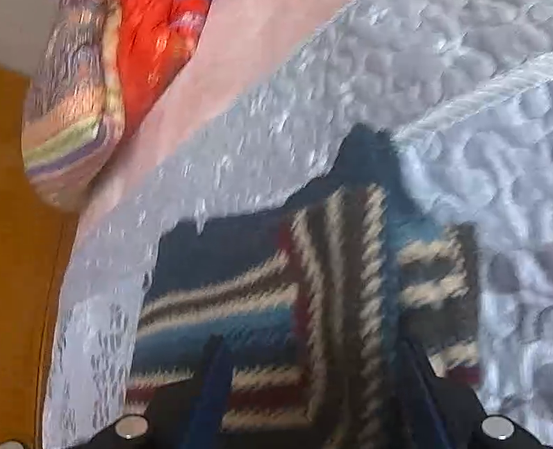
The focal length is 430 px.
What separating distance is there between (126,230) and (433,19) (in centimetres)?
54.6

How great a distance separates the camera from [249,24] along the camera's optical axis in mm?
525

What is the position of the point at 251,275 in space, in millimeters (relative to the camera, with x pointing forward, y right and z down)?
(230, -13, 27)

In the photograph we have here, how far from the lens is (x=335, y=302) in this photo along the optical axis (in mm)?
173

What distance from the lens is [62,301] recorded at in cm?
100.0

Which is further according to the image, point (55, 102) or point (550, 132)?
point (55, 102)

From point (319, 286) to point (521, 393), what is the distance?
99 millimetres

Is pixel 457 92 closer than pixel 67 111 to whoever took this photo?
Yes

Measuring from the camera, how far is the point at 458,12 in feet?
0.74

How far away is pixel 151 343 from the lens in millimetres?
287

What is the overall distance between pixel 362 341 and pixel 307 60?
280 millimetres

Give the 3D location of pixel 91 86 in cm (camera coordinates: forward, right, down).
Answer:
(66.4, -32.4, -24.0)

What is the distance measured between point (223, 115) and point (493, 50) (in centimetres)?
33.0

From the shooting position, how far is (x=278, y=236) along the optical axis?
0.22m

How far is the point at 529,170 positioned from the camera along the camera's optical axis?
16.7cm

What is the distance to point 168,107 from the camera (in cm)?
68.2

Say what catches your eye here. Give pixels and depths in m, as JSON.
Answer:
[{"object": "sweater", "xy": [312, 316], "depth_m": 0.181}]

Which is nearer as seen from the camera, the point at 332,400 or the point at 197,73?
the point at 332,400
